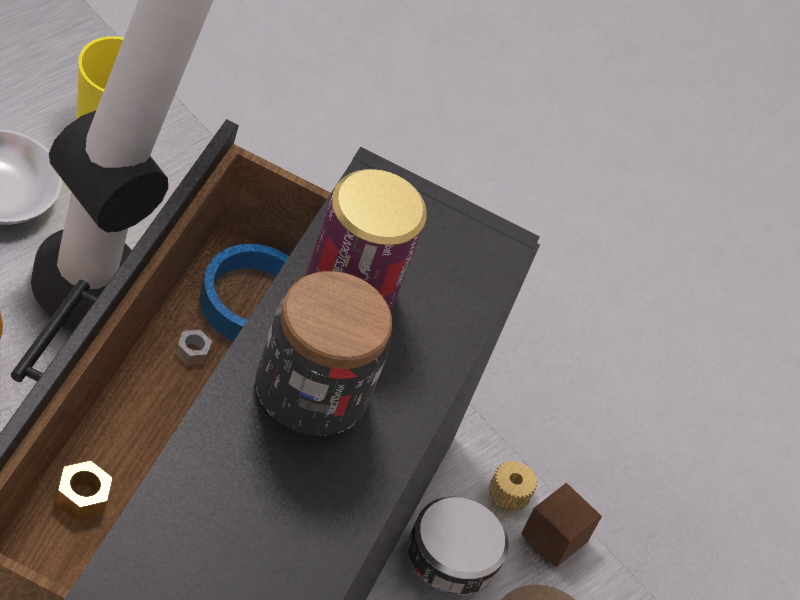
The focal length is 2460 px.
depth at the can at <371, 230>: 1.86 m
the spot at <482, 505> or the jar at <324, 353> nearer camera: The jar at <324, 353>
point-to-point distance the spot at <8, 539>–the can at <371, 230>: 0.37 m
